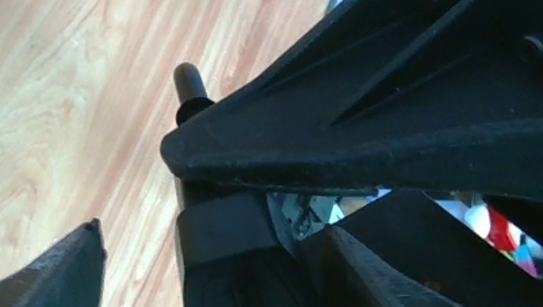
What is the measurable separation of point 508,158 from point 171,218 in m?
0.286

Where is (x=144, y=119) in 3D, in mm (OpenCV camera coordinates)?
(-78, -21, 354)

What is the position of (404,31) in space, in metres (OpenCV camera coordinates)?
(0.031, -0.028, 0.141)

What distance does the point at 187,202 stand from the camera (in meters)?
0.126

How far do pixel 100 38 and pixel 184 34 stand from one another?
2.92 inches

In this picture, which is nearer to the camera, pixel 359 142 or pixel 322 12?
pixel 359 142

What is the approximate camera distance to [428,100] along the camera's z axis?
4.89 inches

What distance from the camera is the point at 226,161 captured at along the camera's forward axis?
0.123m

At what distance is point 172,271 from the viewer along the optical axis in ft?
1.204

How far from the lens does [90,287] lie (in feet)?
0.412

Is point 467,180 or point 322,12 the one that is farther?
point 322,12

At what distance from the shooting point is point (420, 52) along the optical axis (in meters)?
0.126

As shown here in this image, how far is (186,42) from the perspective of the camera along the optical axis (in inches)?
15.39

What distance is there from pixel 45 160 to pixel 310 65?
7.92 inches

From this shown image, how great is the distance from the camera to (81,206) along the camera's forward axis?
0.311 meters

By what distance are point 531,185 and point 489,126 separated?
0.51 inches

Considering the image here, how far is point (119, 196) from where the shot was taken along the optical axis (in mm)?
334

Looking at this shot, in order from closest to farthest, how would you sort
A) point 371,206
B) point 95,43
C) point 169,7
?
point 371,206, point 95,43, point 169,7

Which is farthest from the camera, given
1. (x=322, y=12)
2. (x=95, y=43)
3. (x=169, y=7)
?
(x=322, y=12)

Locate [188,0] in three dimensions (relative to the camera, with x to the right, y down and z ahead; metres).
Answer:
(-0.057, -0.104, 0.397)

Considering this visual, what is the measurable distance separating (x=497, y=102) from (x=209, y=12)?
1.049 ft

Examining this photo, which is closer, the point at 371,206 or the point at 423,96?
the point at 423,96
